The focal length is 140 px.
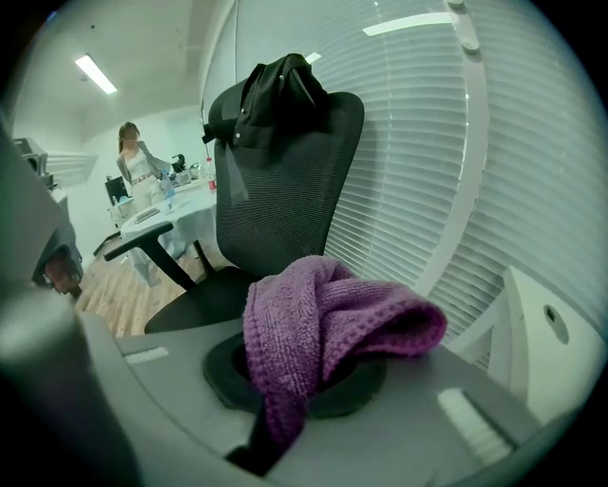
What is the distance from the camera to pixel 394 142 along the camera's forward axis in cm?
23.9

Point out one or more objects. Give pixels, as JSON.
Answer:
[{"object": "cloth", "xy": [323, 323]}, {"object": "person", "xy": [139, 161]}, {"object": "dark jacket", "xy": [280, 85]}]

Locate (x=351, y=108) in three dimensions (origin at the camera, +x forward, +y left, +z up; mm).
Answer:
(231, -107, 272)

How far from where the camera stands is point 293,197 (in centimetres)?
34.9

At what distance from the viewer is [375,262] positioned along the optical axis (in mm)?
383

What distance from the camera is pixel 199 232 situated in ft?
2.041

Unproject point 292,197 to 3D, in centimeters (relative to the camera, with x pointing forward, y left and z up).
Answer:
(35.1, 2.0, 10.4)

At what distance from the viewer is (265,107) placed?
0.247 metres

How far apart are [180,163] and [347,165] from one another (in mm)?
2020

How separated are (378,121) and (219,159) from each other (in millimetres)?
494

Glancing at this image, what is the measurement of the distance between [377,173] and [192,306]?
0.682m

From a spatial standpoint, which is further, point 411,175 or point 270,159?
point 270,159

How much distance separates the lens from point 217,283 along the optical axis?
0.505 meters

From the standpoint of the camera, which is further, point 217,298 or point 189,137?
point 189,137

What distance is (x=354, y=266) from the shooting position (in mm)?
454

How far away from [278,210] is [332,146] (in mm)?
205

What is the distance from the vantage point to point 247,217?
0.436m

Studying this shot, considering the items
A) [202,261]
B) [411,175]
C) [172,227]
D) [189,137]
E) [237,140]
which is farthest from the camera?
[189,137]
